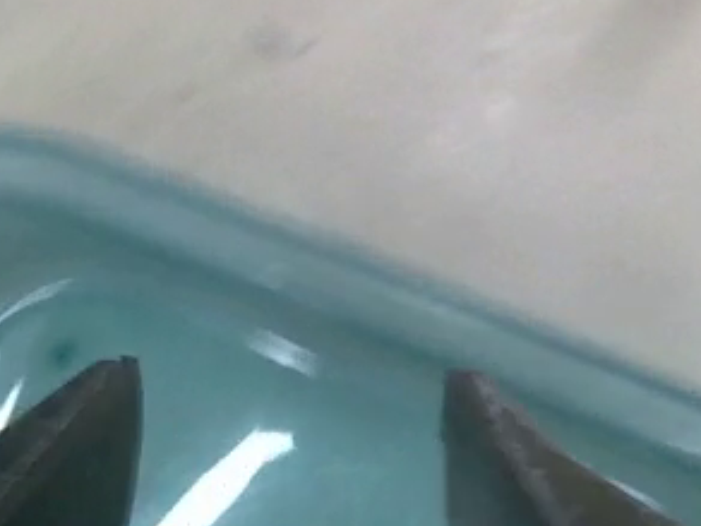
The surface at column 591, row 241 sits thirty centimetres from the camera.
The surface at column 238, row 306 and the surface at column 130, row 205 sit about nine centimetres from each other.
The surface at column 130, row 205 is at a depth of twenty-two centimetres.
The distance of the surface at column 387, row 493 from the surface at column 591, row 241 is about nine centimetres.
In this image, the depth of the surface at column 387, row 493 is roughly thirty centimetres.
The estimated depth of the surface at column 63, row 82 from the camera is thirty centimetres.
